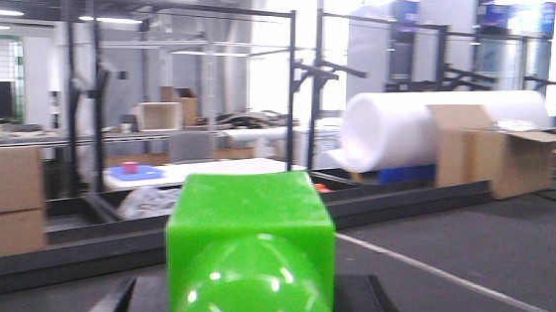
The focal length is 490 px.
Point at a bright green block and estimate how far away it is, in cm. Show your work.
Pixel: (250, 240)
Edge pixels: (170, 300), (334, 299)
Size in pixels = √((334 − 170)² + (300 − 299)²) = 164 px
True size ≈ 3.2 cm
Distance = focal length × true size ÷ size in pixels = 490 × 3.2 ÷ 164 = 9.6 cm
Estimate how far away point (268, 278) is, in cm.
8.9
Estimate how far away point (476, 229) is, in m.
1.370
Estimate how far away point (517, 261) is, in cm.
116.1
